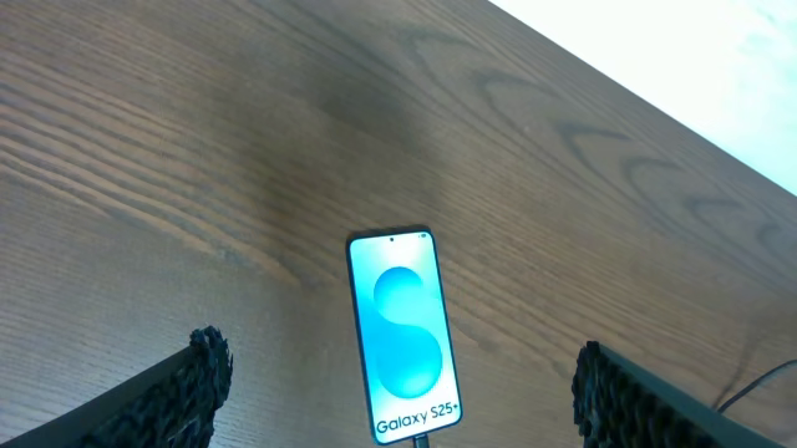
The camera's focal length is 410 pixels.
Input: How far does the hand have to reach forward to get level with the phone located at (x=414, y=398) (inches)?
Output: around 5.9 in
Input: is the phone left of the jaws
True or false?
Output: false
Input: Up or down relative to the camera picture to get the arm pointing at the phone?
Output: down
